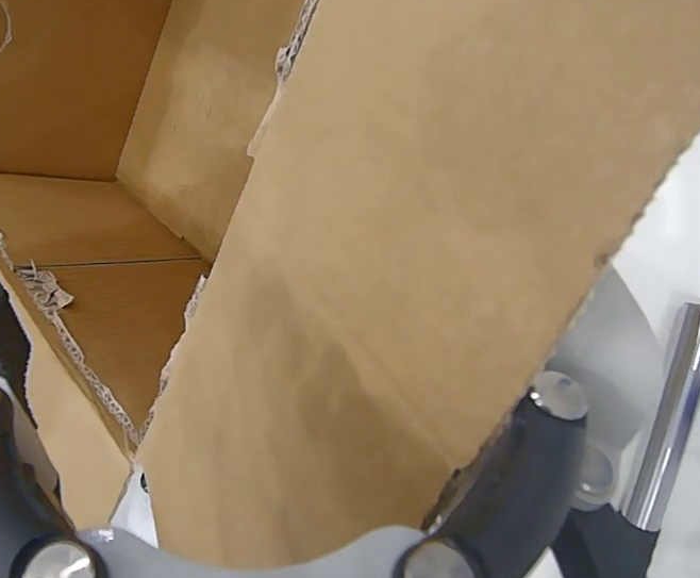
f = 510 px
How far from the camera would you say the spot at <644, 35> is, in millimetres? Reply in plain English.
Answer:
The spot at <644, 35> appears at a camera distance of 80 millimetres.
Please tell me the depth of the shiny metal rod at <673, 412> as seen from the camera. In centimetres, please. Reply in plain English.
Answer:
Looking through the camera, the shiny metal rod at <673, 412> is about 25.4 centimetres away.
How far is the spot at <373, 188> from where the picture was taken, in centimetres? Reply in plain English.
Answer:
Relative to the camera, the spot at <373, 188> sits at a depth of 11.5 centimetres.
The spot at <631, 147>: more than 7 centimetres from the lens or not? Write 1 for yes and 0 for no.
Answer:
1
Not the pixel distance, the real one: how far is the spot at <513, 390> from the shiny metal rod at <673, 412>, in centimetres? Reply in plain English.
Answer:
Between the spot at <513, 390> and the shiny metal rod at <673, 412>, the distance is 19.8 centimetres.
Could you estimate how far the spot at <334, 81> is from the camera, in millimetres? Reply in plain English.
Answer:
From where the picture was taken, the spot at <334, 81> is about 122 millimetres away.
